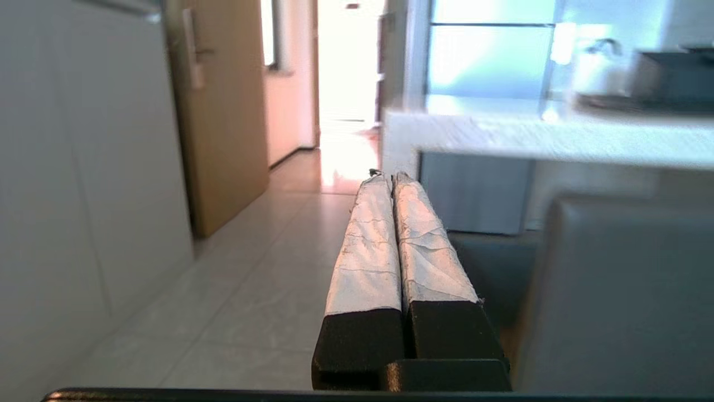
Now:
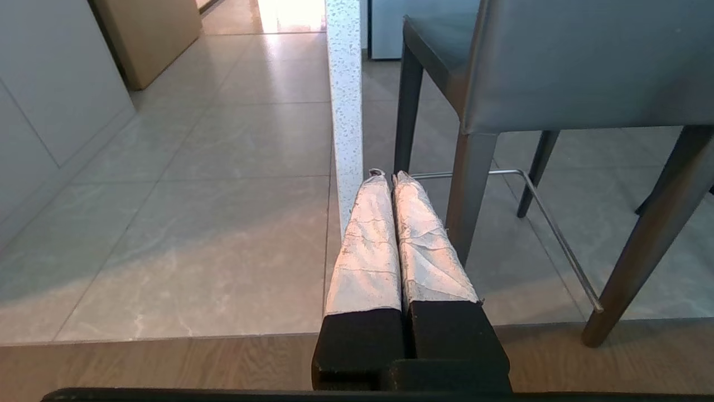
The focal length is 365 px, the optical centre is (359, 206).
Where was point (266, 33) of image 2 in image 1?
[324, 193]
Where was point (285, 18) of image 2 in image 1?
[342, 179]
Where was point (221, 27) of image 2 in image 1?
[285, 184]
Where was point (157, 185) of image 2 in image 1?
[193, 346]
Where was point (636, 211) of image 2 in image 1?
out of view
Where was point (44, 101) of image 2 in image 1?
[120, 255]
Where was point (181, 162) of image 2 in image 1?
[222, 321]
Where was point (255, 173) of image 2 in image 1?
[290, 345]
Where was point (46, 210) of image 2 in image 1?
[84, 360]
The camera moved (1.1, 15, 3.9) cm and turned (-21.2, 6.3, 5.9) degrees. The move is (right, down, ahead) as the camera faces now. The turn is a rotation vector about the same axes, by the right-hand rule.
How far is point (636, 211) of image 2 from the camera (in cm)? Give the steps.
Match in image 1: out of view, so can't triangulate
Depth ≈ 112.8 cm
